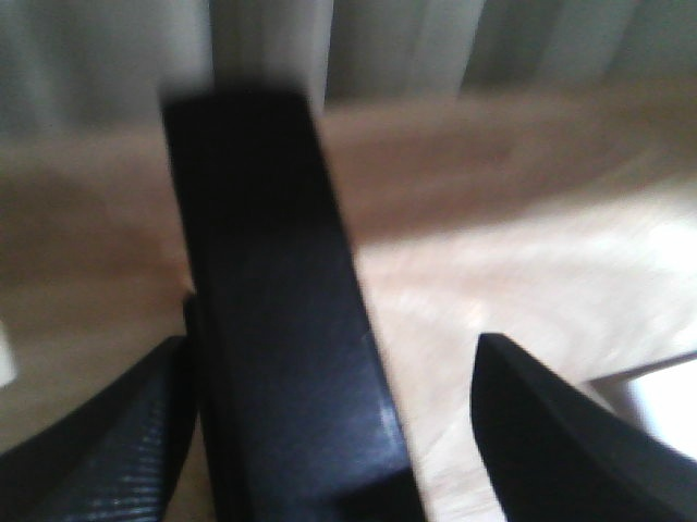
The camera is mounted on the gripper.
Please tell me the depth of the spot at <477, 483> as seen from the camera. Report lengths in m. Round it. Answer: 0.17
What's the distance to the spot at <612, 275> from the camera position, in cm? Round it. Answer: 24
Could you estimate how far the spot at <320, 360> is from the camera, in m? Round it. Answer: 0.12
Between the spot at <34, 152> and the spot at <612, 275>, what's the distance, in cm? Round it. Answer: 27
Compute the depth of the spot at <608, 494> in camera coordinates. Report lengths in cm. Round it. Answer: 7
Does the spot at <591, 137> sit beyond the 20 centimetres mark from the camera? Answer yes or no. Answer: yes
